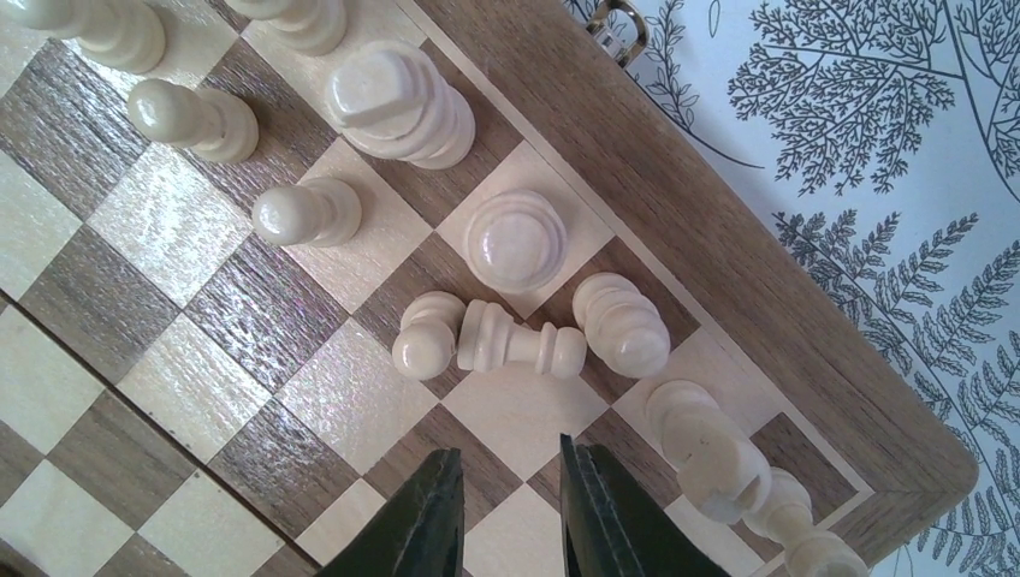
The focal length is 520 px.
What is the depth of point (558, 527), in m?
0.135
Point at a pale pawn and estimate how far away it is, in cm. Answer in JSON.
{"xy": [306, 213], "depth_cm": 9.8}
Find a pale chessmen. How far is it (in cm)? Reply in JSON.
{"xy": [200, 119], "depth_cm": 10.0}
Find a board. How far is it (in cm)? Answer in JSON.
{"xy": [218, 426], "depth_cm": 13.3}
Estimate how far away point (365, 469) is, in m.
0.134
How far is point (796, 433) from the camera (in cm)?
12.9
